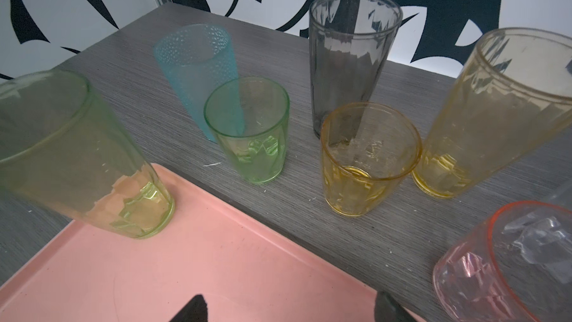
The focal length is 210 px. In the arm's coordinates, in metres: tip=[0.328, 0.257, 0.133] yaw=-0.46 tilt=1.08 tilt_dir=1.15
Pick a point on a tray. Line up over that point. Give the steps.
Tray: pixel (102, 287)
Spot straight below the gripper: (297, 320)
Error right in the image ≈ -0.194 m
Error up in the image ≈ 0.028 m
Image right, in the arm's axes = (cos(yaw), sin(yaw)) = (cos(-0.46), sin(-0.46)) = (0.896, -0.444)
Image up, in the arm's axes = (-sin(yaw), cos(yaw)) = (0.444, 0.896)
Move = error right × image right + error up × image up = -0.194 × (0.896, -0.444) + 0.028 × (0.444, 0.896) = (-0.161, 0.111) m
Goal = tip + move = (0.328, 0.257) + (-0.161, 0.111) = (0.167, 0.368) m
Distance to move = √((-0.161)² + 0.111²) = 0.196 m
Lined up to begin with (within 0.02 m)? 0.196 ≥ 0.02, so no
